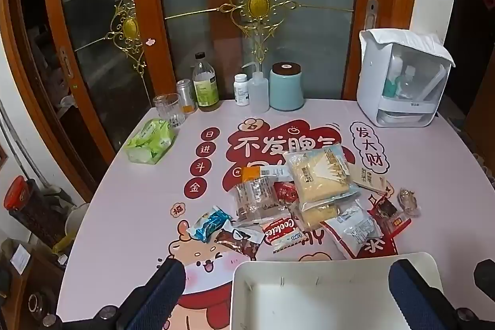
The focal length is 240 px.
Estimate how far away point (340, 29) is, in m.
0.627
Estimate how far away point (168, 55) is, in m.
0.632
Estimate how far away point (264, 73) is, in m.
0.715
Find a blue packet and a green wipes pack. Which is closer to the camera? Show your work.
Blue packet: pixel (209, 225), depth ≈ 43.7 cm
Green wipes pack: pixel (150, 142), depth ≈ 56.8 cm
Compare the depths: 43.7 < 56.8
Closer: blue packet
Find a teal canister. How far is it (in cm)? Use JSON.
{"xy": [286, 86], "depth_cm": 66.0}
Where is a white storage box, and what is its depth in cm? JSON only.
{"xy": [401, 78], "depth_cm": 57.9}
